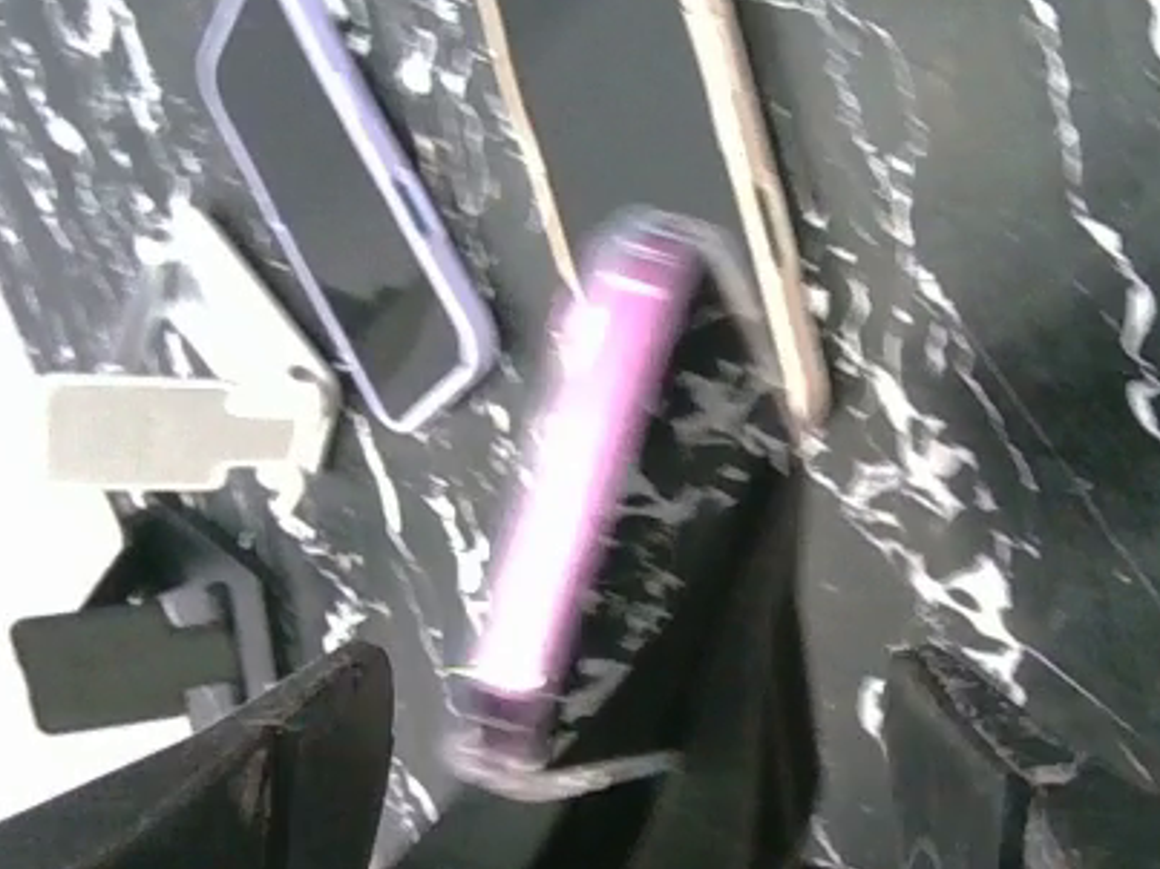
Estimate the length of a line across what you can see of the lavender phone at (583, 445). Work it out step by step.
Actual size: about 7.1 cm
Edges: (476, 777), (659, 213)
Apparent size = sqrt((659 - 476)^2 + (777 - 213)^2) = 593 px
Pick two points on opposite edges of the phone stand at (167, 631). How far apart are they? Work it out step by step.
Actual size: about 11.5 cm
Edges: (59, 732), (247, 558)
Apparent size = sqrt((247 - 59)^2 + (732 - 558)^2) = 256 px
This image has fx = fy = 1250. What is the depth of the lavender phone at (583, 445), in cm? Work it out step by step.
Depth = focal length * actual size / apparent size = 1250 * 7.1 / 593 = 15.0 cm
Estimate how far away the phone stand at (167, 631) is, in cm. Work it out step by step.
Depth = focal length * actual size / apparent size = 1250 * 11.5 / 256 = 56.2 cm
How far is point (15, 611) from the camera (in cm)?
75.4
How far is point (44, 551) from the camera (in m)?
0.77
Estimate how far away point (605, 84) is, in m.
0.31
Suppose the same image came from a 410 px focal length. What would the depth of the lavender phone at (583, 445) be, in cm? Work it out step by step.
Depth = focal length * actual size / apparent size = 410 * 7.1 / 593 = 4.9 cm
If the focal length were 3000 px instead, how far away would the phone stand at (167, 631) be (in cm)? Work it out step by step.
Depth = focal length * actual size / apparent size = 3000 * 11.5 / 256 = 134.8 cm
